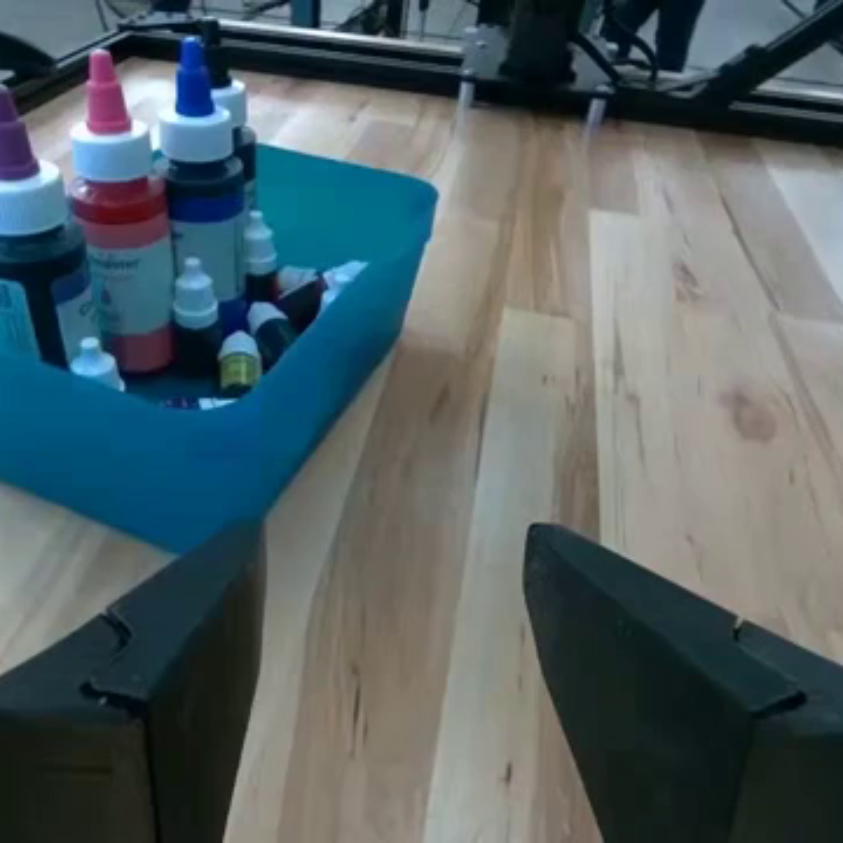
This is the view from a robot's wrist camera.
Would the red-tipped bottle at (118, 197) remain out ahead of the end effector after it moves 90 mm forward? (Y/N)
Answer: Y
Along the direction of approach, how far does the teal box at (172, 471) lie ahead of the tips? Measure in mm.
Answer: 102 mm
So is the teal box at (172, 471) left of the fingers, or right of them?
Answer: left
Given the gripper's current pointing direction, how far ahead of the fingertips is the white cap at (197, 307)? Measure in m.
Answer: 0.19 m
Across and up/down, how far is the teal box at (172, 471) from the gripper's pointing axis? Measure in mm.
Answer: 58 mm left / 30 mm down
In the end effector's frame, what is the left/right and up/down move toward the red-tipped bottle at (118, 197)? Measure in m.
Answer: 0.09 m left / 0.04 m up
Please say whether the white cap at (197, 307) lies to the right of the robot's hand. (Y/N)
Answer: N
